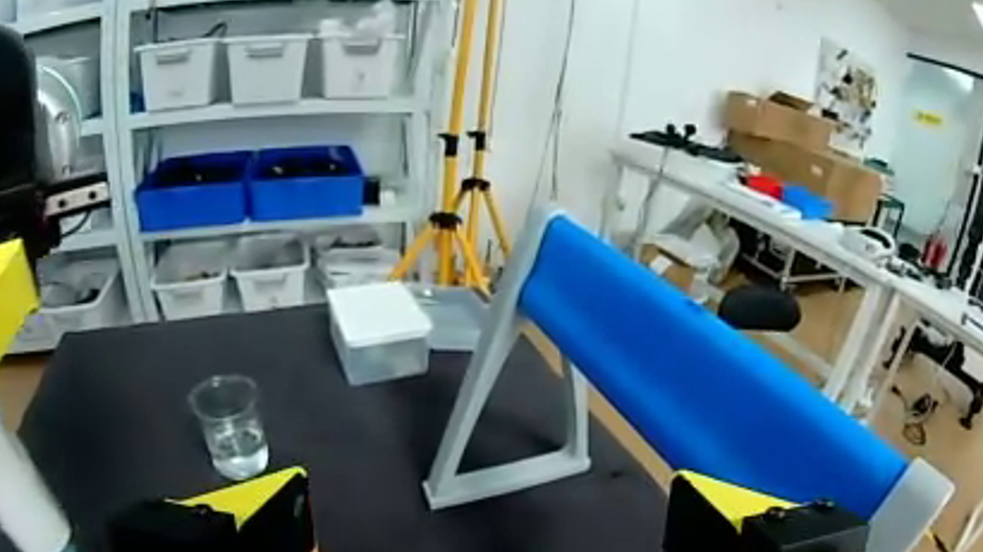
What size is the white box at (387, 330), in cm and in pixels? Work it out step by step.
Physical size ≈ 11.2 cm
Opposite edges: (335, 339), (430, 323)
Size in pixels = √((430 - 335)² + (339 - 323)²) = 96 px
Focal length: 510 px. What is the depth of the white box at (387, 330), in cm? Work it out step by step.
Depth = focal length · physical size / size in pixels = 510 · 11.2 / 96 = 59.5 cm
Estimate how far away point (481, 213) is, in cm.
255.2
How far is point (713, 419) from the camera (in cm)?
20.1
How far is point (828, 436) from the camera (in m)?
0.15
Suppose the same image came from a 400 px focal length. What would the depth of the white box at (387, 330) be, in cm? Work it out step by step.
Depth = focal length · physical size / size in pixels = 400 · 11.2 / 96 = 46.7 cm
